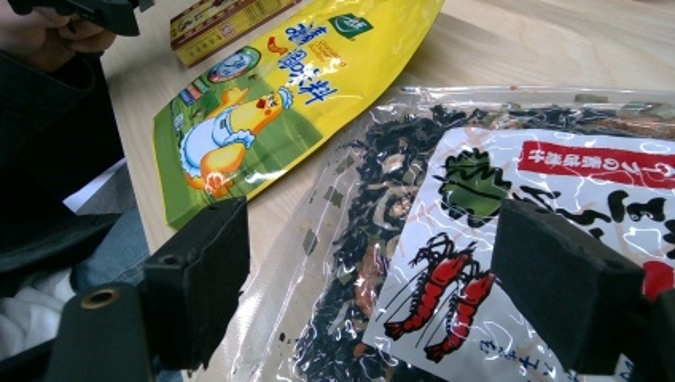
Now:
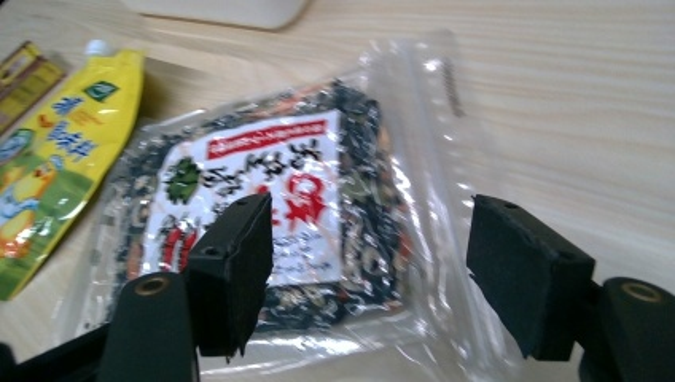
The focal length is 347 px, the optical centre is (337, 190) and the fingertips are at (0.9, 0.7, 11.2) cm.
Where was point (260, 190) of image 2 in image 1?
[650, 267]
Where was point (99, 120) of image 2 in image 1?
[343, 60]
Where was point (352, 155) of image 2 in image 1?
out of view
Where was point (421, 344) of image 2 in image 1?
out of view
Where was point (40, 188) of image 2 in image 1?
[260, 123]
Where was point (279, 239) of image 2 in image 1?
out of view
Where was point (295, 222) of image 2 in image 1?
out of view
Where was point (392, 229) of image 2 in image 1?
out of view
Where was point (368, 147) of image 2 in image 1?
out of view
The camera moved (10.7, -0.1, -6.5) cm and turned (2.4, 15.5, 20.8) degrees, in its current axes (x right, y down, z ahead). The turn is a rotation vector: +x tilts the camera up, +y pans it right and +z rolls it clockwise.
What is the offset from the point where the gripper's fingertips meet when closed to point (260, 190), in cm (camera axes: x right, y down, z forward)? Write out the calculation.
In image 1: (650, 267)
Lens distortion: small
Without the rotation = (650, 267) rotated by (-2.4, -15.5, -20.8) degrees = (520, 186)
Disparity in x = 520 − 260 = 260 px
Pixels from centre = 520 − 337 = 183 px
Depth = (focal length × move right − pixels from centre × move ahead) ÷ disparity = (347 × 10.7 − 183 × (-6.5)) ÷ 260 = (3712.9 − (-1189.5)) ÷ 260 = 4902.4 ÷ 260 = 18.9 cm
Right of the camera = (x − centre x) × depth ÷ focal length = (260 − 337) × 18.9 ÷ 347 = -4.2 cm
Down from the camera = (y − centre y) × depth ÷ focal length = (190 − 190) × 18.9 ÷ 347 = 0.0 cm
Offset = (right, down, depth) − fingertips = (-4.2, 0.0, 18.9) − (0.9, 0.7, 11.2) = (-5.1, -0.7, 7.7) cm
Between the fingers? no
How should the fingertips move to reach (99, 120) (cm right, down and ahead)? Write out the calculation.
In image 1: (343, 60)
Lens distortion: small
Without the rotation = (343, 60) rotated by (-2.4, -15.5, -20.8) degrees = (203, 94)
Disparity in x = 203 − 99 = 104 px
Pixels from centre = 203 − 337 = -134 px
Depth = (focal length × move right − pixels from centre × move ahead) ÷ disparity = (347 × 10.7 − (-134) × (-6.5)) ÷ 104 = (3712.9 − 871) ÷ 104 = 2841.9 ÷ 104 = 27.3 cm
Right of the camera ≈ -18.9 cm
Down from the camera ≈ -5.6 cm
Offset = (right, down, depth) − fingertips = (-18.9, -5.6, 27.3) − (0.9, 0.7, 11.2) = (-19.8, -6.3, 16.1) cm
Between the fingers? no
